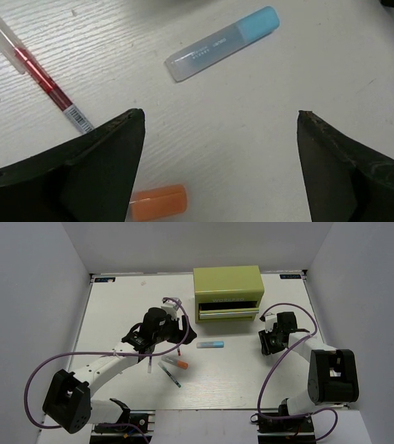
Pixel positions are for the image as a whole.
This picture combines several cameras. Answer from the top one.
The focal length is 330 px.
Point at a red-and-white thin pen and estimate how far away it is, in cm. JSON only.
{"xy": [40, 77], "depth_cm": 24.2}
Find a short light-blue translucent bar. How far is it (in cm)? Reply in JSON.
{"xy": [222, 43], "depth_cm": 29.7}
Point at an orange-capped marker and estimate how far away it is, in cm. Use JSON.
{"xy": [159, 202], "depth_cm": 26.3}
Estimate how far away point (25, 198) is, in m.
0.065
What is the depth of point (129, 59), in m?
0.275
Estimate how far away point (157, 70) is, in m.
0.284
